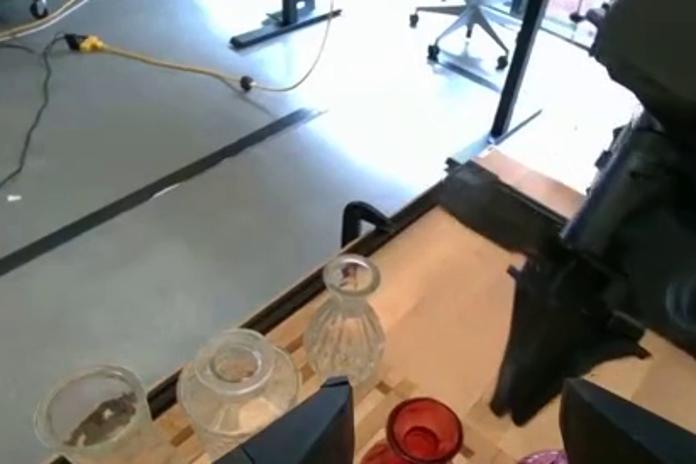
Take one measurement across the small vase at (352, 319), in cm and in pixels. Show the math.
True size ≈ 5.1 cm
Edge pixels: (317, 310), (382, 328)
Size in pixels = √((382 − 317)² + (328 − 310)²) = 67 px
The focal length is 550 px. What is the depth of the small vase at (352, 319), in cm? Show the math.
Distance = focal length × true size / size in pixels = 550 × 5.1 / 67 = 41.9 cm
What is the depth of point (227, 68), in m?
2.724
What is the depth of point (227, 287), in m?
1.826
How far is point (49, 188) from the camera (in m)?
2.021
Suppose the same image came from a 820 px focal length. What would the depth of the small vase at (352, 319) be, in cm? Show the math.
Distance = focal length × true size / size in pixels = 820 × 5.1 / 67 = 62.4 cm
